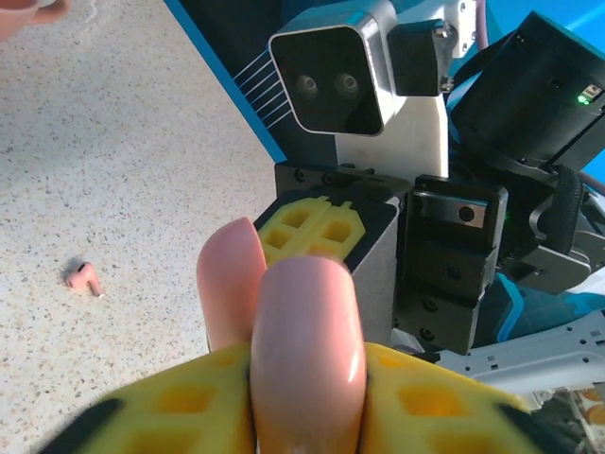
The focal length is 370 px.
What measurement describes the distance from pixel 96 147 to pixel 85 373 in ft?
0.730

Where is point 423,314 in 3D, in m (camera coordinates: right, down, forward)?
(0.051, 0.037, 0.153)

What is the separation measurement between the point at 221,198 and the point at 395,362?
0.455 m

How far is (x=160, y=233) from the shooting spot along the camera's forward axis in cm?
39.5

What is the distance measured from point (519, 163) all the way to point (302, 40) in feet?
0.416

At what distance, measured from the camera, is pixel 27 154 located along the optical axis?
0.316 meters

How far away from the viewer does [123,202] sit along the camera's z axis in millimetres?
374

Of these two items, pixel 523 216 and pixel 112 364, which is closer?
pixel 523 216

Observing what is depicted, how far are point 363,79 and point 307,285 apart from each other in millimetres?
86

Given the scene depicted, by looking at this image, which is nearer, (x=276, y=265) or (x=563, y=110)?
(x=276, y=265)

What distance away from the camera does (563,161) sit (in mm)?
192

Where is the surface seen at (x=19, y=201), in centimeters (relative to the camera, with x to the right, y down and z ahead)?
(-22.9, -2.0, 29.4)

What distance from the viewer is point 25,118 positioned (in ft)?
1.079

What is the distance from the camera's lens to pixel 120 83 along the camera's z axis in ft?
1.452

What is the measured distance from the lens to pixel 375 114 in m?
0.133

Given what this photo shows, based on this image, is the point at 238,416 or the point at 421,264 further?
the point at 421,264

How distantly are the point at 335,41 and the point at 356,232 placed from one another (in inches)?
2.49

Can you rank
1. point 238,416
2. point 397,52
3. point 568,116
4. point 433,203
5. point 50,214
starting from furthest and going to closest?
point 50,214
point 568,116
point 433,203
point 397,52
point 238,416

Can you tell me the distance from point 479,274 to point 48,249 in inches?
12.47

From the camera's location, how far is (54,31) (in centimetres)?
39.7

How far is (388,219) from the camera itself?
124mm

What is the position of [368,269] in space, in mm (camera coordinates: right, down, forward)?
(21, 14, 118)

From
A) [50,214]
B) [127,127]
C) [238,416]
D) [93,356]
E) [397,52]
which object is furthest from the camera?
[127,127]
